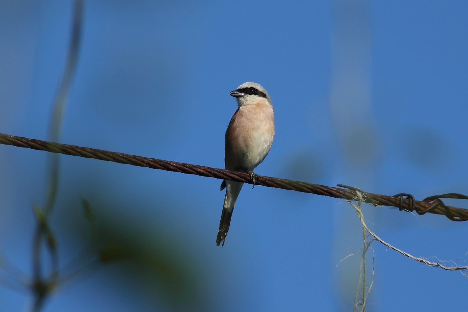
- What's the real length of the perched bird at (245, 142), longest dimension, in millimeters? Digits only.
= 165
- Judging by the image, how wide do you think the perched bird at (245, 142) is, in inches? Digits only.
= 1.8
